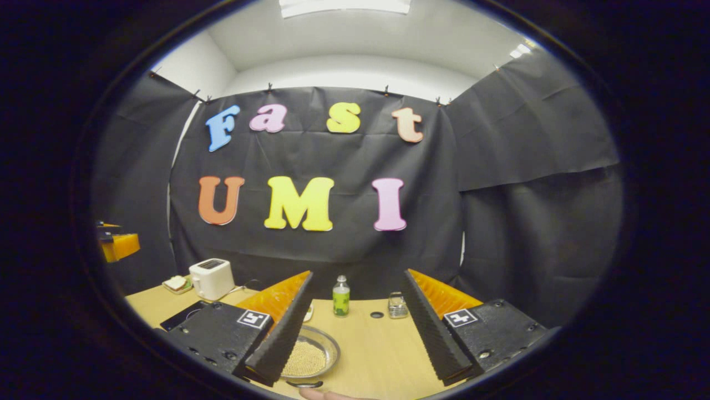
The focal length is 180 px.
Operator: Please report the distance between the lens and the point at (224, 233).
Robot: 0.780 m
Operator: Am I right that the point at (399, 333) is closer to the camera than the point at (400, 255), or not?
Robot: Yes
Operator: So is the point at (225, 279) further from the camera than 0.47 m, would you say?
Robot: Yes
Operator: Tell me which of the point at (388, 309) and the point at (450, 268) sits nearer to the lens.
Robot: The point at (388, 309)
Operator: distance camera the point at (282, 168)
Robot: 0.917 m
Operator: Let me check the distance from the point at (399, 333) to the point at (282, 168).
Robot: 1.039 m
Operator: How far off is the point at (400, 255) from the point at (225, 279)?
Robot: 0.899 m
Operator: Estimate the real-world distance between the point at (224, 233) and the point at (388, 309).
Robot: 0.935 m
